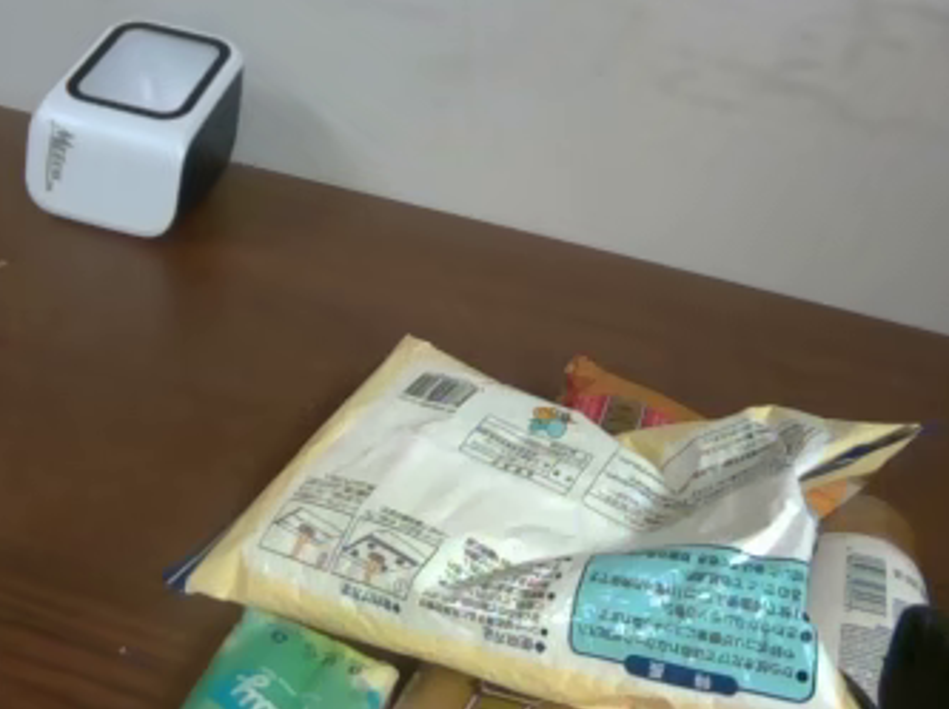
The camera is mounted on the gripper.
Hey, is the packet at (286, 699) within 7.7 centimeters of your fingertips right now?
no
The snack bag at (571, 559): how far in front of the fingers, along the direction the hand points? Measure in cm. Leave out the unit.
13.5
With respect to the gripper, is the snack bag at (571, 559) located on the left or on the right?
right
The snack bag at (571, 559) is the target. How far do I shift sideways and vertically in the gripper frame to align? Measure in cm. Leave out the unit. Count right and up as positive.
3.9, -9.9
